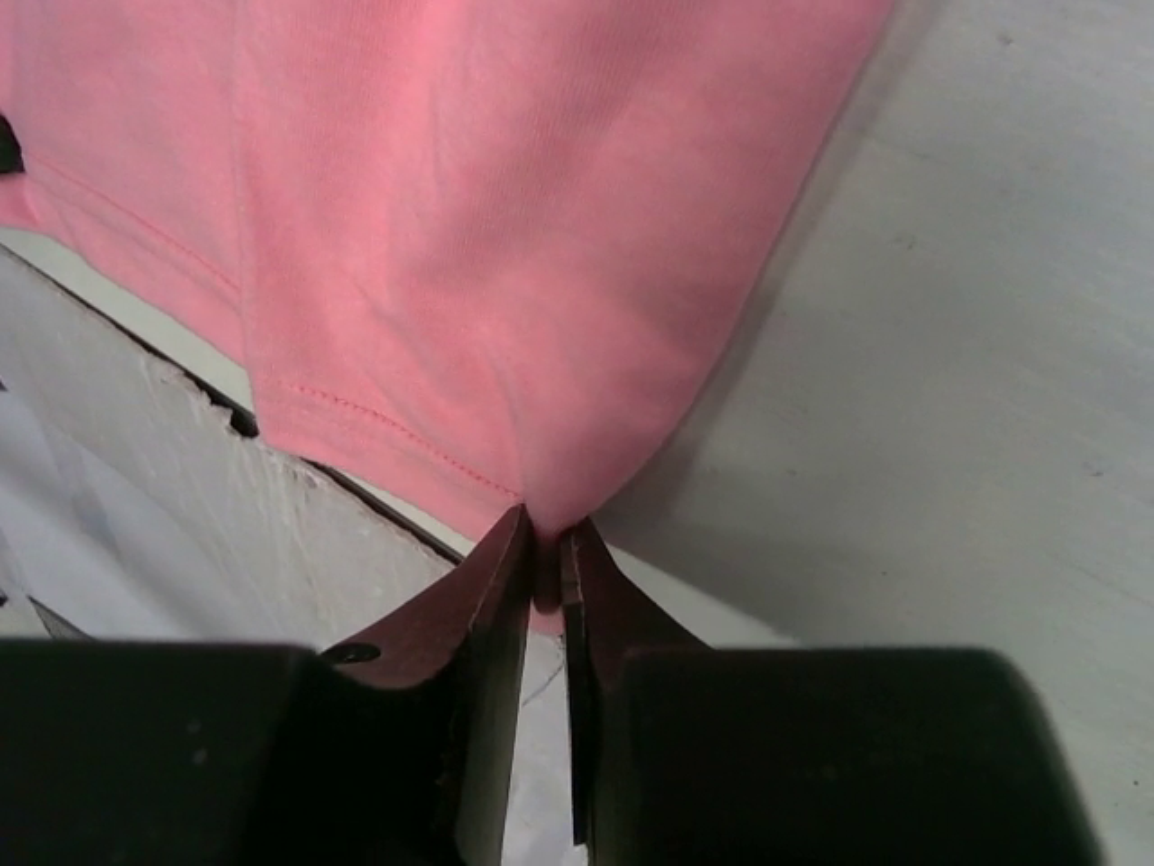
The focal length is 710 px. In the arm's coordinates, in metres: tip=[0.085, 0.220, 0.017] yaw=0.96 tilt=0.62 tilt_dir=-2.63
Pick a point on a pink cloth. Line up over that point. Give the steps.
Pink cloth: pixel (471, 226)
Where the gripper would land: (547, 522)
Gap right in the image ~ -0.009 m
Gap up in the image ~ 0.063 m
Image right, in the arm's axes = (cos(yaw), sin(yaw)) = (cos(0.96), sin(0.96)) = (0.574, 0.819)
Image up, in the arm's axes = (-sin(yaw), cos(yaw)) = (-0.819, 0.574)
Move = gap right * image right + gap up * image up = -0.009 * (0.574, 0.819) + 0.063 * (-0.819, 0.574) = (-0.057, 0.029) m
New position = tip + move = (0.085, 0.220) + (-0.057, 0.029) = (0.028, 0.249) m
Length of the move = sqrt((-0.057)**2 + 0.029**2) = 0.064 m
Lined up already (within 0.02 m)? 0.064 >= 0.02, so no
